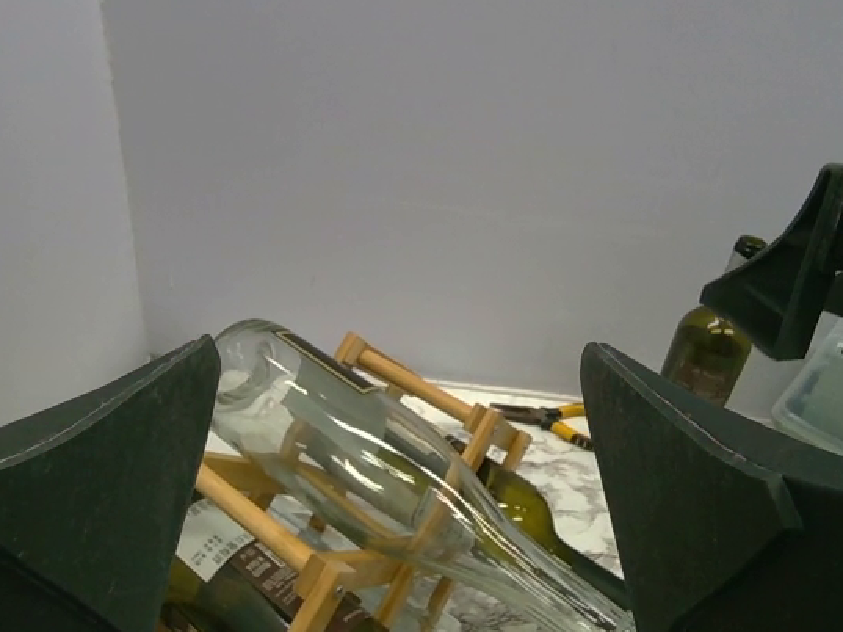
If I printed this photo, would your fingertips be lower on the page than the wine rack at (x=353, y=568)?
no

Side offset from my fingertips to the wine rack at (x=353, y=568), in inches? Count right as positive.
-1.2

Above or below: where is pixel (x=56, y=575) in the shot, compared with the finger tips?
below

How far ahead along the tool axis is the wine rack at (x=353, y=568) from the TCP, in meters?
0.008

